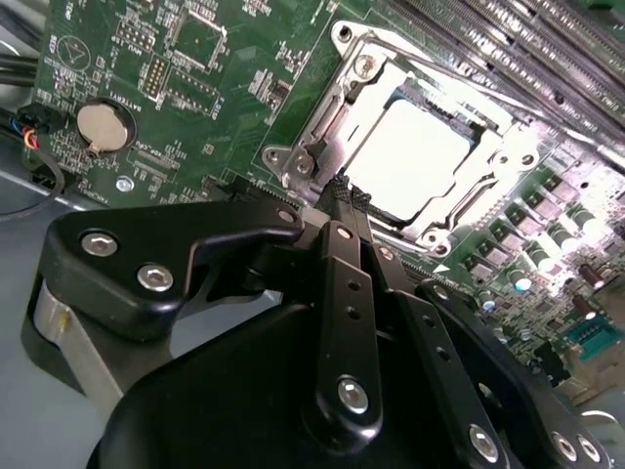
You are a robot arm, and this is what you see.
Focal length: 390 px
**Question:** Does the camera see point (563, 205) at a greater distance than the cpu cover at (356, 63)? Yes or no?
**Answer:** Yes.

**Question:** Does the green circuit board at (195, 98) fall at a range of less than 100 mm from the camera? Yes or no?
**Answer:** No.

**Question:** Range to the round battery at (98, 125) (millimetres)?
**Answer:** 155 mm.

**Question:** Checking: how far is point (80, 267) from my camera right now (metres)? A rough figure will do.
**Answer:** 0.07 m.

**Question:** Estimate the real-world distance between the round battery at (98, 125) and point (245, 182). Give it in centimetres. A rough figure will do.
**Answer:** 6 cm.

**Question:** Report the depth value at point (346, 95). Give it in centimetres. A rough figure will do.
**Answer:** 15 cm.

